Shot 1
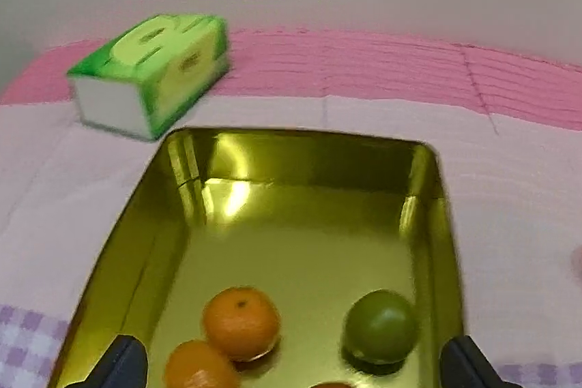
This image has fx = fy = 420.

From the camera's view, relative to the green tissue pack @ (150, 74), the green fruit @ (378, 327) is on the right.
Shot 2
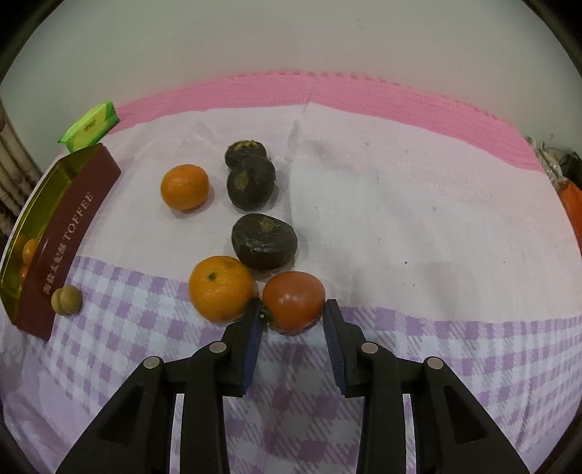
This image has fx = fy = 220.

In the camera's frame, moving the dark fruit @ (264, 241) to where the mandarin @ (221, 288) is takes 2.1cm left, 2.5cm down and 1.4cm back.
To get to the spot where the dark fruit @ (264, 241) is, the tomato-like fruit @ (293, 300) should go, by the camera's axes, 1.6cm left, 2.9cm up and 1.9cm forward.
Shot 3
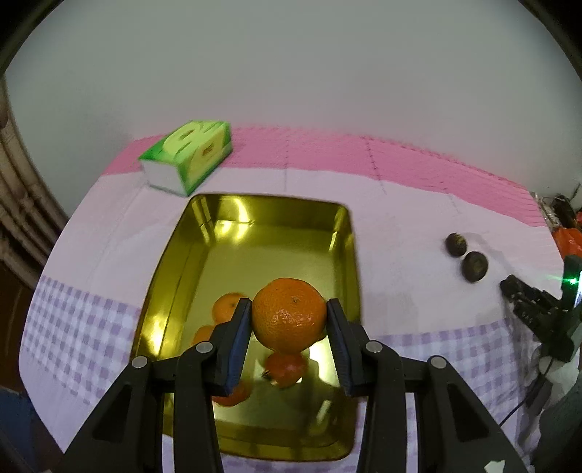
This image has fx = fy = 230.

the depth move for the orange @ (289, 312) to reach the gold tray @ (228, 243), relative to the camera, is farther
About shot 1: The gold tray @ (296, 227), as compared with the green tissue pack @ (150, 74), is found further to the right in the image.
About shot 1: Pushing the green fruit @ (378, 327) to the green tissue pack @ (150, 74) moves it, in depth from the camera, farther
